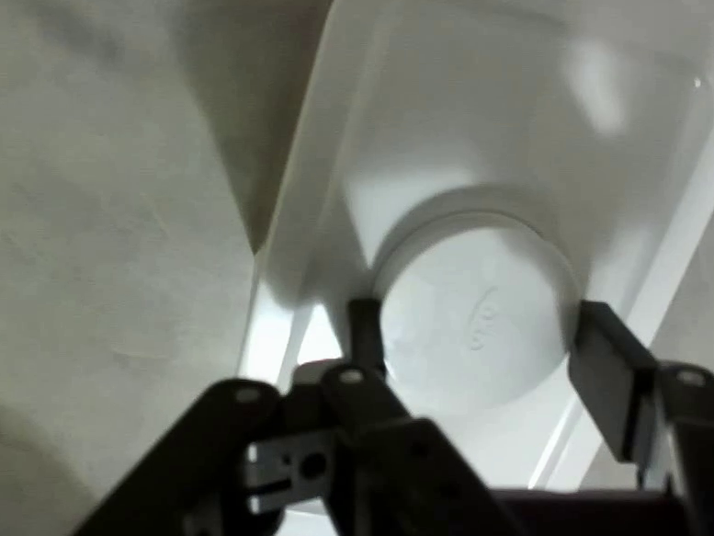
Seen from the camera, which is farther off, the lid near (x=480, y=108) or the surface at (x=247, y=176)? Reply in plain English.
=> My answer is the surface at (x=247, y=176).
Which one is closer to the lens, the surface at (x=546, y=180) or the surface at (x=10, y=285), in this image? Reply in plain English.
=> Should be the surface at (x=546, y=180).
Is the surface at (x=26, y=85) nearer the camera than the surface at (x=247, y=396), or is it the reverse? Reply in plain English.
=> The surface at (x=247, y=396) is the nearer one.
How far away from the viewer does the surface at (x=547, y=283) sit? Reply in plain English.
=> About 6.3 inches from the camera.
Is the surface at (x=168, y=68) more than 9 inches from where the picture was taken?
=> Yes.
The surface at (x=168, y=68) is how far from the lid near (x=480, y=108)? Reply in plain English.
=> They're about 7.7 inches apart.
